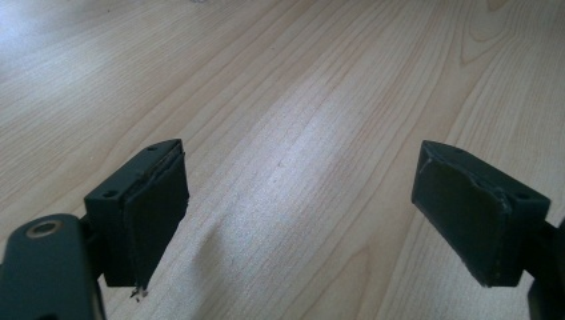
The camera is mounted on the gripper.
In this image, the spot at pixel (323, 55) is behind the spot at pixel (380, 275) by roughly six centimetres.
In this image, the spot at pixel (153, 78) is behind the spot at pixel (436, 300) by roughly six centimetres.
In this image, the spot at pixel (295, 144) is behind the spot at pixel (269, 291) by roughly four centimetres.
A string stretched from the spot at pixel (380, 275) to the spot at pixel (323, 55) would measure thirteen centimetres.
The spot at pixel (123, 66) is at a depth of seventeen centimetres.
